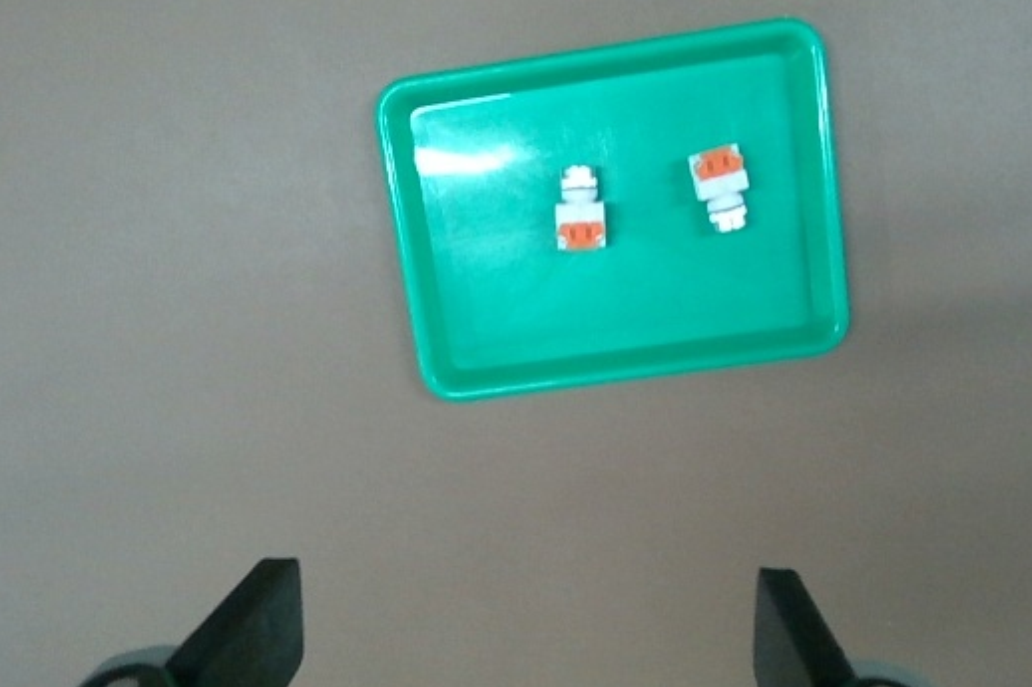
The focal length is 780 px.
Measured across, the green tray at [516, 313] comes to 0.34 meters.
